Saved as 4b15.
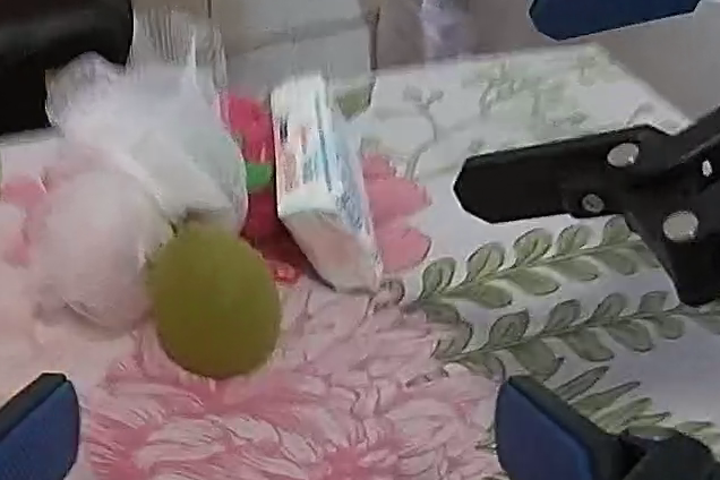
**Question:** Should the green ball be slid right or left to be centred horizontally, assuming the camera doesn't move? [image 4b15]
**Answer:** right

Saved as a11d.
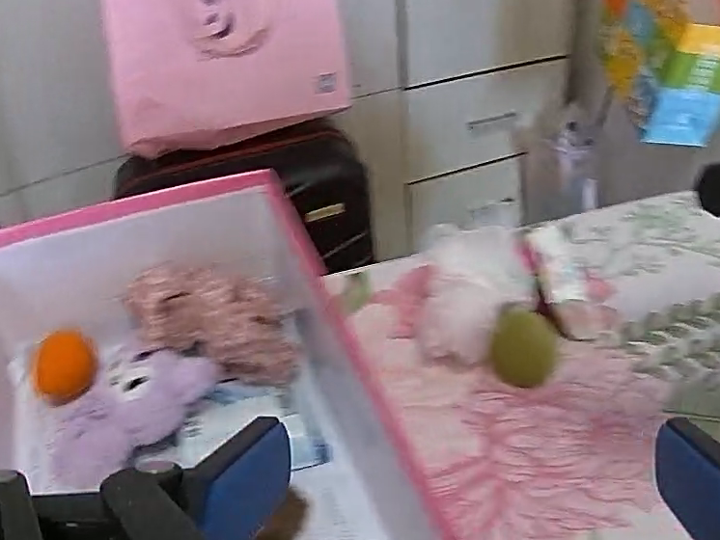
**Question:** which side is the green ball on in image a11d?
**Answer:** right

